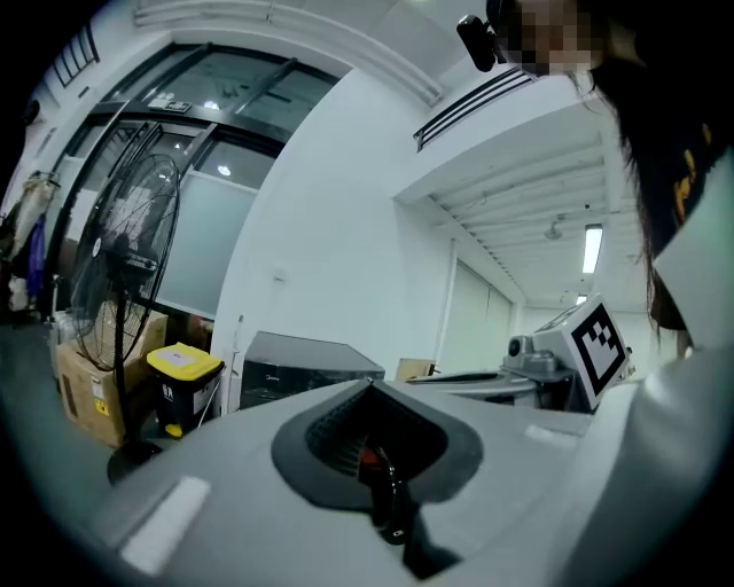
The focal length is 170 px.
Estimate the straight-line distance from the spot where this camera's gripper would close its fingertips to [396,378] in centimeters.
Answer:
181.2

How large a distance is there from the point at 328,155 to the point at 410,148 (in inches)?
47.16

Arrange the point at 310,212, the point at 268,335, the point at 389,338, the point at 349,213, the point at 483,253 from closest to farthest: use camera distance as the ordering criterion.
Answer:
the point at 268,335 < the point at 310,212 < the point at 349,213 < the point at 389,338 < the point at 483,253

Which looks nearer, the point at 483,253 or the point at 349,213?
the point at 349,213

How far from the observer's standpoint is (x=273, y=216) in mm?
1115

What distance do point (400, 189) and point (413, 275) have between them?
35.33 inches

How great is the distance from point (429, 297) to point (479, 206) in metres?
1.249

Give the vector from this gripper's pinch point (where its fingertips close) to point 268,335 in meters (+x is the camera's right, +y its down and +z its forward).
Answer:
(-0.568, 0.161, 0.755)

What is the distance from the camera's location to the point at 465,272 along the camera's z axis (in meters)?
2.602

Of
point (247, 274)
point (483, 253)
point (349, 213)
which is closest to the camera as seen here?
point (247, 274)

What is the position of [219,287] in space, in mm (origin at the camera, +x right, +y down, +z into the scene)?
(-1270, -81, 1185)

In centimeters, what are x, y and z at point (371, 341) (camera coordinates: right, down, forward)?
(0.9, 41.1, 156.1)

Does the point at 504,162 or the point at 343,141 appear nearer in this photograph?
the point at 504,162

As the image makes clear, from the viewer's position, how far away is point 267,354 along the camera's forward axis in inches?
23.13

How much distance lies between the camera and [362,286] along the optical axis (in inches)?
59.29

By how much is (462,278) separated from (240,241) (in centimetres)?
285.1

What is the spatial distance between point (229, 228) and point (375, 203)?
1.353m

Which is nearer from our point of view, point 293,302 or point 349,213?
point 293,302

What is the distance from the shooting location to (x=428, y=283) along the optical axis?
1941 millimetres

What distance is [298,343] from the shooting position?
0.885m

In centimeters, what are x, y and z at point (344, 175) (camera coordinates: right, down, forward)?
(-23.2, -110.3, 137.6)

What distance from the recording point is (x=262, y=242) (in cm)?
108.9

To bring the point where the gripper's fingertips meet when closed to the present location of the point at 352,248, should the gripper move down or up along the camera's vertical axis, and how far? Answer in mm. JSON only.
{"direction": "up", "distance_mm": 471}

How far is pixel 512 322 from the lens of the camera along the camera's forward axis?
3906mm

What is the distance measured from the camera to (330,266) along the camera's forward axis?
1355 millimetres

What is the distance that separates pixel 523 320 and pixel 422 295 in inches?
174.74

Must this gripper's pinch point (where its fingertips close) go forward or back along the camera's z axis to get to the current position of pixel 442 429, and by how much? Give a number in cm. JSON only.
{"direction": "back", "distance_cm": 5.4}
